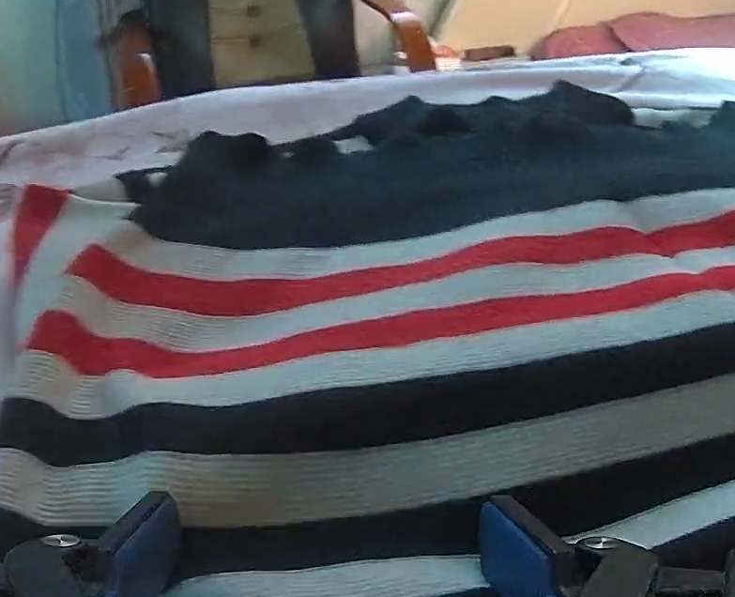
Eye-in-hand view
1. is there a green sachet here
Nope
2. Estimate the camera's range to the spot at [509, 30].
171.3 centimeters
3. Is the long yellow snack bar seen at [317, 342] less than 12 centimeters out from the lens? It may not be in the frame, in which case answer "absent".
absent
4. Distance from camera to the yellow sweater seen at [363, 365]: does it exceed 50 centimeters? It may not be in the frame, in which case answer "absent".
absent
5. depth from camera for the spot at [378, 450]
17.5 centimeters
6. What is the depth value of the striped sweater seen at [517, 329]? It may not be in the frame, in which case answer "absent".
21.0 centimeters
